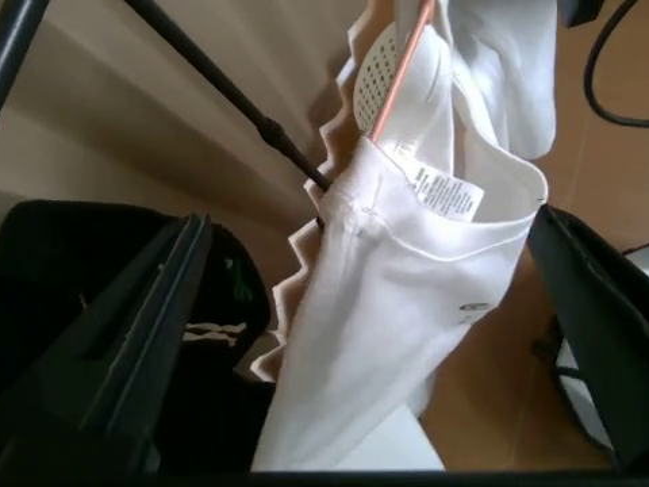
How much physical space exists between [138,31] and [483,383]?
3.978 ft

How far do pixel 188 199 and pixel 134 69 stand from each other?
11.34 inches

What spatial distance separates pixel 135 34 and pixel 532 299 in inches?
46.45

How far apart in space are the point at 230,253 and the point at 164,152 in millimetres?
229

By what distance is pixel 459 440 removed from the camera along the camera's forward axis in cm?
126.1

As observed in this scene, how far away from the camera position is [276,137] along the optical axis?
0.669m

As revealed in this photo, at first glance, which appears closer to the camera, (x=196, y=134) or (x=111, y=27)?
(x=111, y=27)

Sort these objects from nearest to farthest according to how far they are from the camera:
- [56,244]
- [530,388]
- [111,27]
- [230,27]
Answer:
1. [56,244]
2. [111,27]
3. [230,27]
4. [530,388]

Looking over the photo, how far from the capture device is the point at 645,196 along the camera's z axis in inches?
47.61

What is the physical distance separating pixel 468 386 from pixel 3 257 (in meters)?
1.196

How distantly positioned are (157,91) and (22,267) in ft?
1.422

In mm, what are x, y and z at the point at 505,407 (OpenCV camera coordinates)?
(525, 477, 1236)

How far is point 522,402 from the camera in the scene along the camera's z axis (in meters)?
1.225

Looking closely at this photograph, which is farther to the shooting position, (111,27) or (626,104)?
(626,104)

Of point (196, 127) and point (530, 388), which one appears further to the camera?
point (530, 388)

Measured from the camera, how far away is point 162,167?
2.715 ft

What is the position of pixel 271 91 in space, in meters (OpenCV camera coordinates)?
(-0.125, -0.360, 1.025)

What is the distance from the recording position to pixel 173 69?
2.525ft

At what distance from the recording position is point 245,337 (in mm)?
712

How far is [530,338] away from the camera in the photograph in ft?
4.076

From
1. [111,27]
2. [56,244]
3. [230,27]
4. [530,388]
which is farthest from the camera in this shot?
[530,388]

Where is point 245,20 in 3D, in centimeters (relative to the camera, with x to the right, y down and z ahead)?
(-15.6, -44.3, 86.1)

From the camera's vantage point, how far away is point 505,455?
1220 mm
